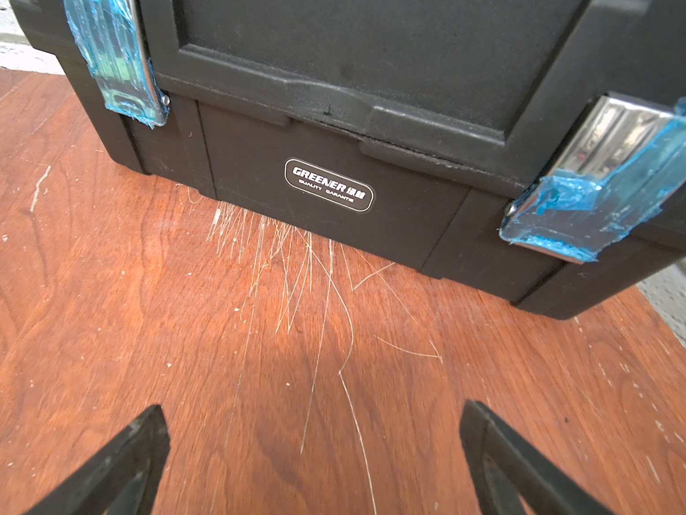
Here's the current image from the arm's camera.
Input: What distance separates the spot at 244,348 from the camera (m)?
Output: 0.172 meters, roughly.
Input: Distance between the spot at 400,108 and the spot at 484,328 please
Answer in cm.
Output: That's roughly 14.5 centimeters.
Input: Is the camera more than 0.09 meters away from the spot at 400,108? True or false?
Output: True
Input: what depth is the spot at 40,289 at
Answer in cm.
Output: Somewhere near 16.8 centimeters.
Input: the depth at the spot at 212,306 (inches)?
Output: Its depth is about 7.2 inches.
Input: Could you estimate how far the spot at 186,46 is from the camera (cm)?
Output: About 14.5 centimeters.
